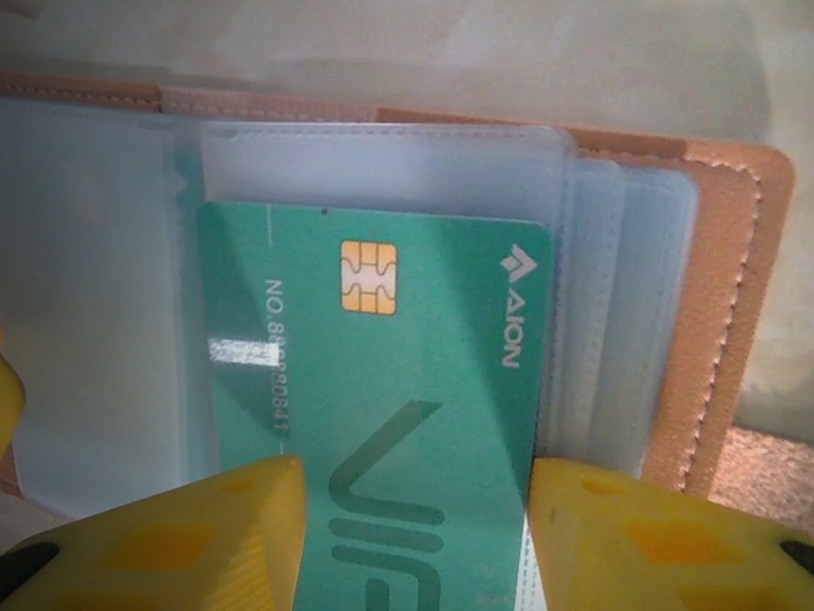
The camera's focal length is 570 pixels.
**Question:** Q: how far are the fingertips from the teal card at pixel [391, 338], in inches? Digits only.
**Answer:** 1.0

